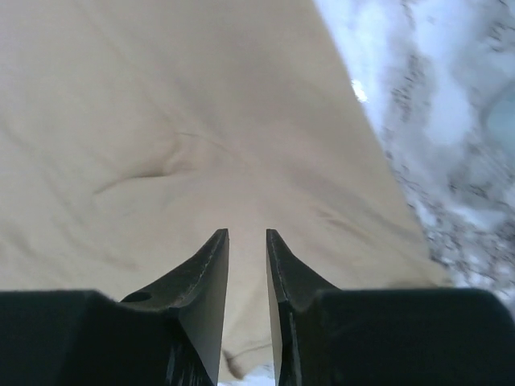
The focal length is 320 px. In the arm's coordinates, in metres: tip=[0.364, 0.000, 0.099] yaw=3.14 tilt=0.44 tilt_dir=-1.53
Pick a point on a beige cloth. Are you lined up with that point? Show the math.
Beige cloth: pixel (165, 122)
Where the gripper would land: (253, 172)
Error right in the image ≈ -0.058 m
Error up in the image ≈ 0.036 m
Image right, in the arm's axes = (cos(yaw), sin(yaw)) = (cos(3.14), sin(3.14)) = (-1.000, 0.002)
Image up, in the arm's axes = (-sin(yaw), cos(yaw)) = (-0.002, -1.000)
Move = error right * image right + error up * image up = -0.058 * (-1.000, 0.002) + 0.036 * (-0.002, -1.000) = (0.058, -0.036) m
New position = tip + move = (0.364, 0.000) + (0.058, -0.036) = (0.422, -0.036) m
Length of the move = sqrt(0.058^2 + (-0.036)^2) = 0.068 m
Lined up (within 0.02 m)? 0.068 >= 0.02, so no
